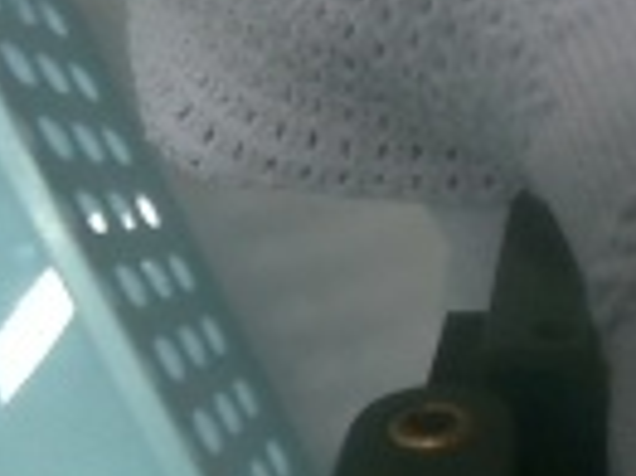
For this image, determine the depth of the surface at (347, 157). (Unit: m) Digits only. 0.100
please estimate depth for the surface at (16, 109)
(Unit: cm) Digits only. 18.3
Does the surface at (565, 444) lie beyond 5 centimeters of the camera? Yes.
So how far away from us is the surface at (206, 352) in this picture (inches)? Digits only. 8.6
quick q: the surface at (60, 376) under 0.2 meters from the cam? No.
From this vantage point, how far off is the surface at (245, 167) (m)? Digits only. 0.105
